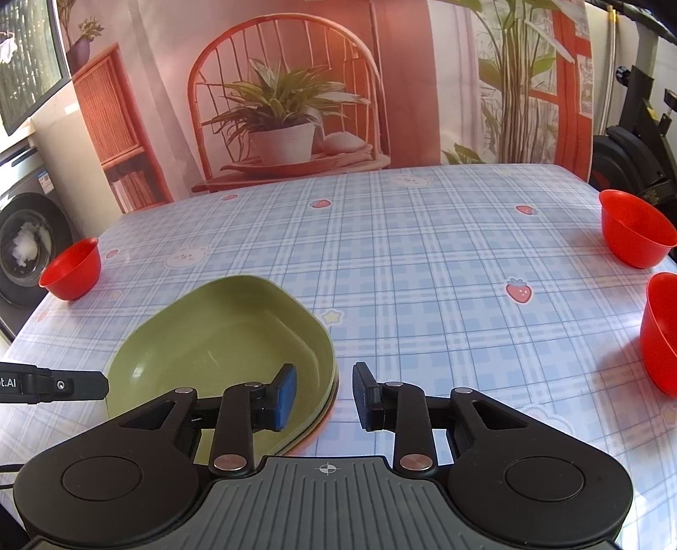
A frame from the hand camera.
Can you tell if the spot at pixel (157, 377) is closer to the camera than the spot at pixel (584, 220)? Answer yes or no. yes
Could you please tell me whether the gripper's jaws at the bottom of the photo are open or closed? The gripper's jaws are open.
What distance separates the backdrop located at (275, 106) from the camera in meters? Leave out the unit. 0.56
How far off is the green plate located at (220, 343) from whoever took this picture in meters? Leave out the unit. 0.21
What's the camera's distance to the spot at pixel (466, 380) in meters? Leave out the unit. 0.19
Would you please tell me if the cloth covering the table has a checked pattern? Yes, it does.
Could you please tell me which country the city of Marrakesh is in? Morocco
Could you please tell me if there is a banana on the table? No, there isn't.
